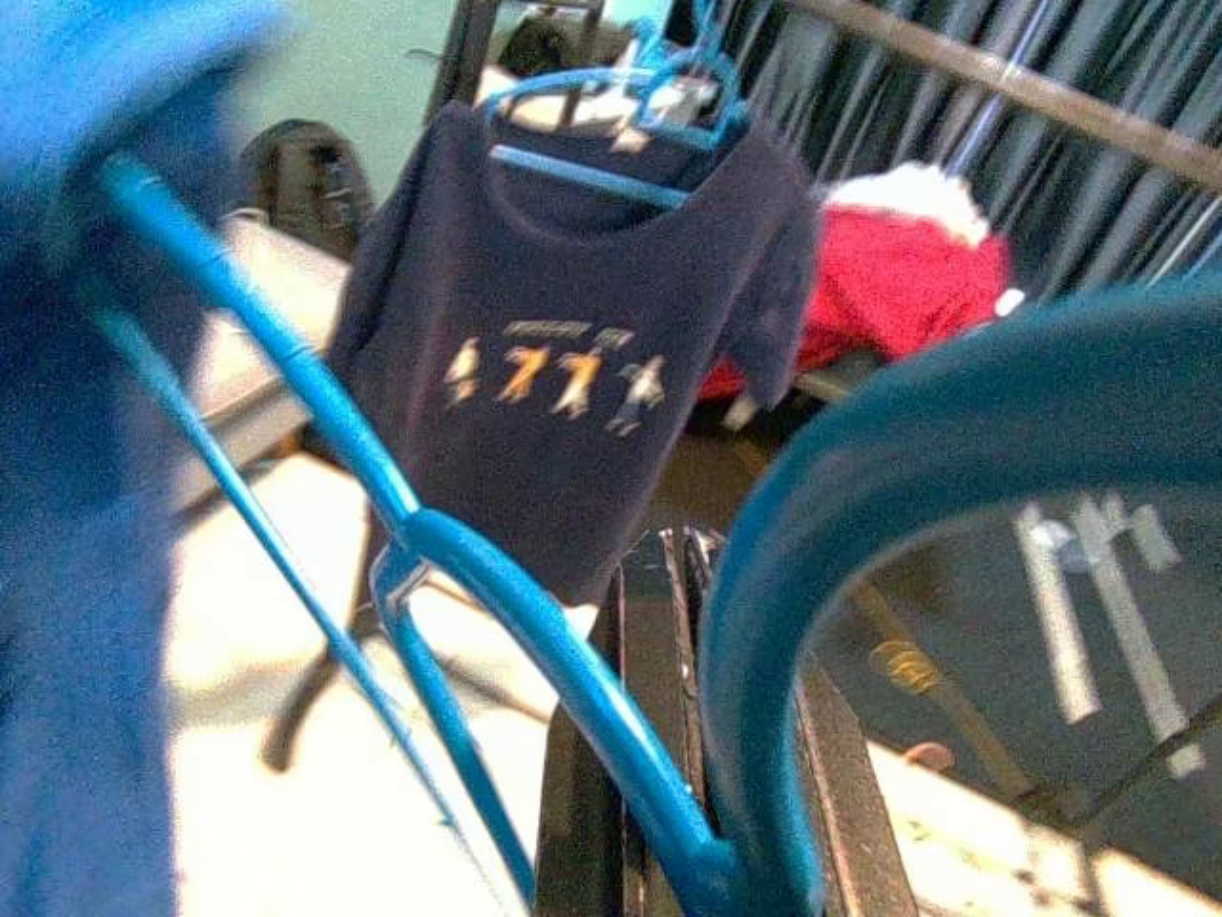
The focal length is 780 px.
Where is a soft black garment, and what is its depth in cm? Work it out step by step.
Pixel: (537, 323)
Opposite edges: (402, 180), (697, 388)
Size in pixels = √((697 − 402)² + (388 − 180)²) = 361 px
Actual size ≈ 28.4 cm
Depth = focal length × actual size / size in pixels = 780 × 28.4 / 361 = 61.4 cm
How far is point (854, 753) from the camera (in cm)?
7.3
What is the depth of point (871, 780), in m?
0.071
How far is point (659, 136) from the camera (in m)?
0.566
